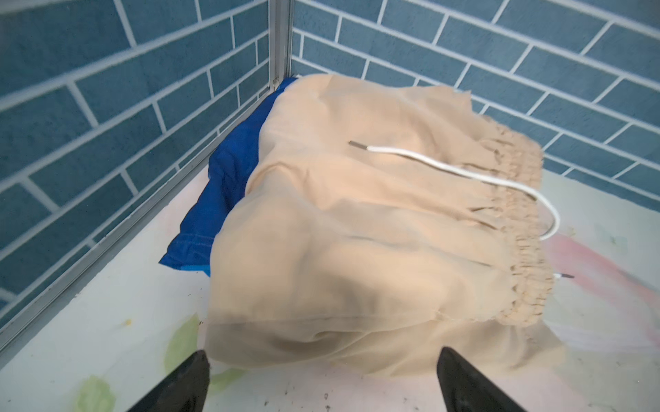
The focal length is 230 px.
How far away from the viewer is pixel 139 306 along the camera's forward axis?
174 mm

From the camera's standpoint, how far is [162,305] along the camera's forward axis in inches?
7.00

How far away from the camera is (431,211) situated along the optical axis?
192mm

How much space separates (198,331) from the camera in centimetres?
17.2

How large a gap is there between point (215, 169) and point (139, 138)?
0.099 metres

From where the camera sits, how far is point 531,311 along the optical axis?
16.9 cm

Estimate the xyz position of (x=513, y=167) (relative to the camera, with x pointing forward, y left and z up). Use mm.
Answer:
(206, -171, 46)

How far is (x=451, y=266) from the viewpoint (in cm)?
14.8

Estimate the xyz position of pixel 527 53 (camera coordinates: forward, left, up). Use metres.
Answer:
(0.332, -0.294, 0.227)

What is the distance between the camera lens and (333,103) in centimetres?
25.6

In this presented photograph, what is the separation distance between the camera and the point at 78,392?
0.464ft

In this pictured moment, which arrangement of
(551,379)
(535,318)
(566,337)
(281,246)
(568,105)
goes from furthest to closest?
(568,105)
(566,337)
(551,379)
(535,318)
(281,246)

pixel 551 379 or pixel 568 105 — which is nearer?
pixel 551 379

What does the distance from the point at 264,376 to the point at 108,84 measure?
0.874ft

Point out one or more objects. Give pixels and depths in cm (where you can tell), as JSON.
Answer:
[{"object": "beige shorts", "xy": [356, 232]}, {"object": "blue shorts", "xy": [229, 186], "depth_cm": 22.3}, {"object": "white drawstring", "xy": [446, 167], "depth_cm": 21.4}]

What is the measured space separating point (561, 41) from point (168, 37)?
19.25 inches

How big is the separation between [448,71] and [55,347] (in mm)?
543

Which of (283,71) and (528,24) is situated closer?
(528,24)
